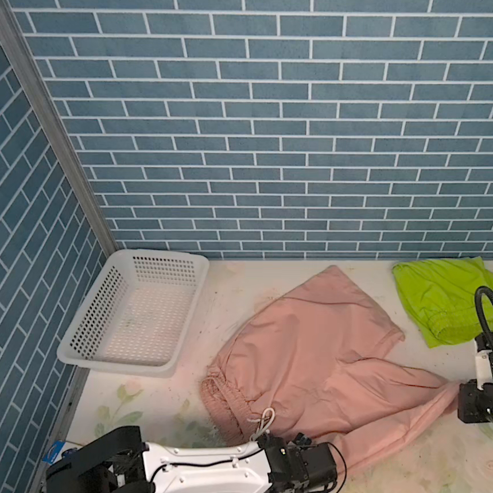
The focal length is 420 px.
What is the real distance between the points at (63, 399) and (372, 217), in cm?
90.9
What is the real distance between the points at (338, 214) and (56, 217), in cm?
69.8
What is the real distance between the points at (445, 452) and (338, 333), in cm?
35.8
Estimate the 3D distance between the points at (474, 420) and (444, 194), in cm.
63.9
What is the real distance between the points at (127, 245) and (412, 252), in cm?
85.6
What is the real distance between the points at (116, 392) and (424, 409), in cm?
68.7
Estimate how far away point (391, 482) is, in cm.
84.5
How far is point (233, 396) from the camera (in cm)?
94.2
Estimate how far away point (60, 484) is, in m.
0.453
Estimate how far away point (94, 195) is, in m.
1.111
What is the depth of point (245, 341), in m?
1.041
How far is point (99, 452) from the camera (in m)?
0.456
